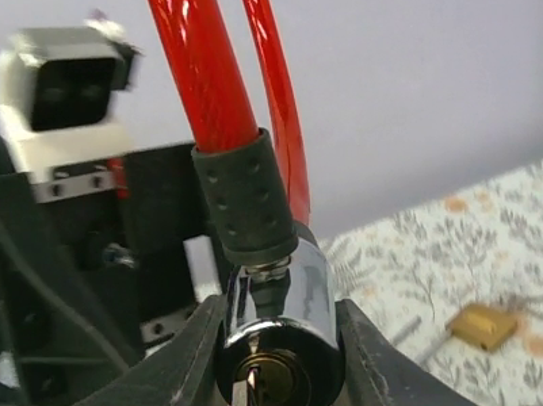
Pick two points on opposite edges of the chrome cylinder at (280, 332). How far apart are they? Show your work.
Actual span ≈ 2.1 cm
Opposite edges: (225, 340), (334, 325)
Span in the image = sqrt((334 - 225)^2 + (340 - 325)^2) = 110 px
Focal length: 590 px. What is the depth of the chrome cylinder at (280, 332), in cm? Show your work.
Distance = focal length * actual span / span in the image = 590 * 2.1 / 110 = 11.3 cm
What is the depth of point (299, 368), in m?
0.11
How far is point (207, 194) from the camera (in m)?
0.11
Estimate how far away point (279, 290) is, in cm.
11.8
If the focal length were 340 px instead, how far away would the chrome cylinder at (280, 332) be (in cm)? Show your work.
Distance = focal length * actual span / span in the image = 340 * 2.1 / 110 = 6.5 cm
